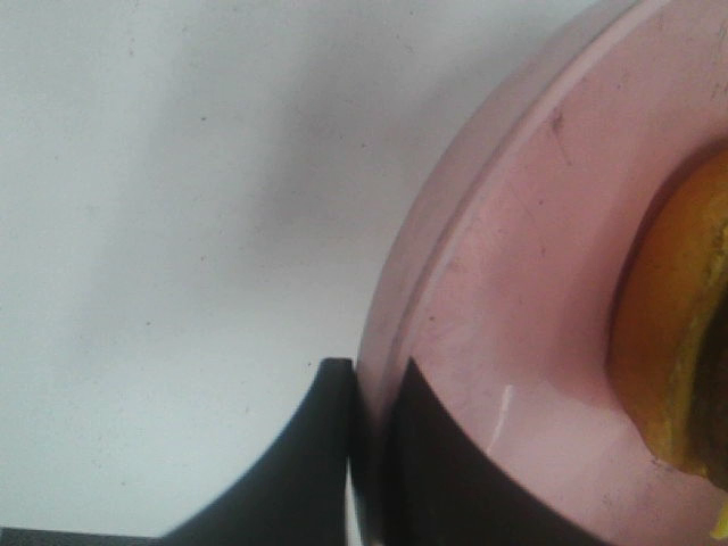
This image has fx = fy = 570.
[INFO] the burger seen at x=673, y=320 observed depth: 12.6 centimeters
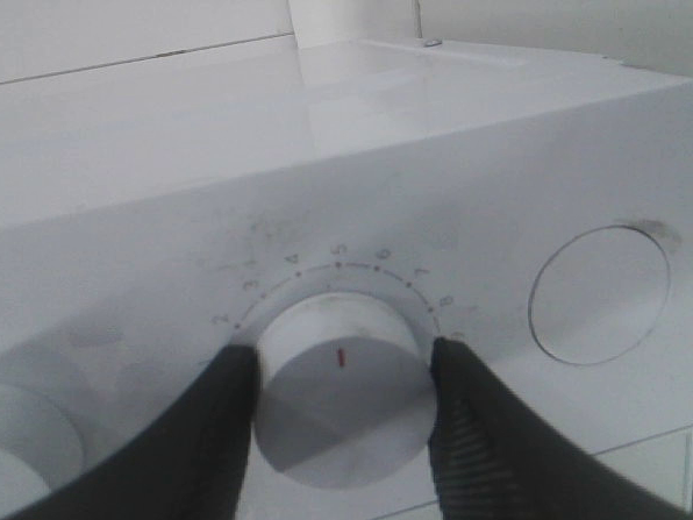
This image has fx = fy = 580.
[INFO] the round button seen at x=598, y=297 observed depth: 13.7 centimeters
